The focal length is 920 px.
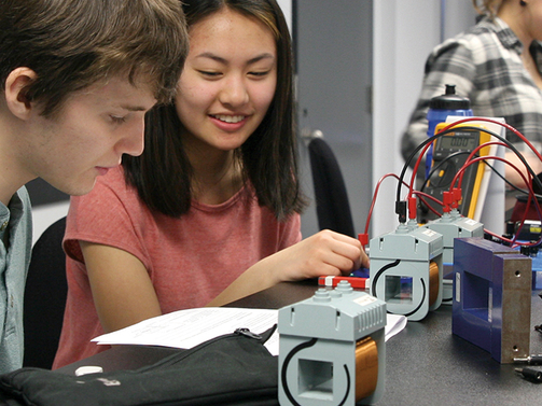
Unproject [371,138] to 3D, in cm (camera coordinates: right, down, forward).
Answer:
(47, -30, 434)

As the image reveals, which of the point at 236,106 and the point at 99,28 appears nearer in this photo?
the point at 99,28

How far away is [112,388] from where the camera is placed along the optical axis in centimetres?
70

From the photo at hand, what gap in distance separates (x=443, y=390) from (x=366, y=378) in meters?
0.12

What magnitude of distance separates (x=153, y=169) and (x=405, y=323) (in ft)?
1.80

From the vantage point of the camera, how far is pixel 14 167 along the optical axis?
3.17ft

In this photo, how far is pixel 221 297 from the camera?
1.41m

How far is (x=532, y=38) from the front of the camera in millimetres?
2799

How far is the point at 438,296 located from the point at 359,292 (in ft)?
1.24

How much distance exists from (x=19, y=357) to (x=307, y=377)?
1.32 ft

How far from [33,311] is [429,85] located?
1373mm

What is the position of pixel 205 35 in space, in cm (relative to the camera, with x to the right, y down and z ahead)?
(-10, -26, 144)

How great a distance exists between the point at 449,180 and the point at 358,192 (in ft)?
9.26

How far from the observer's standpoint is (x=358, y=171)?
4.31 metres

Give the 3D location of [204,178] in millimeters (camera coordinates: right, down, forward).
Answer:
(-117, -43, 1610)

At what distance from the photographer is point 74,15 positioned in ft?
2.93

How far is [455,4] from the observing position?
175 inches

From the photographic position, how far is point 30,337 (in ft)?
5.21

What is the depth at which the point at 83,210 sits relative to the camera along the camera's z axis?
143cm

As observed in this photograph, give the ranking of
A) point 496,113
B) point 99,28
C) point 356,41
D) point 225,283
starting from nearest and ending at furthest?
point 99,28 → point 225,283 → point 496,113 → point 356,41

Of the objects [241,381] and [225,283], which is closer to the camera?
[241,381]

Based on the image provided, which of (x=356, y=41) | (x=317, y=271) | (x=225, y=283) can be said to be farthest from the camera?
(x=356, y=41)

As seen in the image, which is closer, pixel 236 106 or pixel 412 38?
pixel 236 106
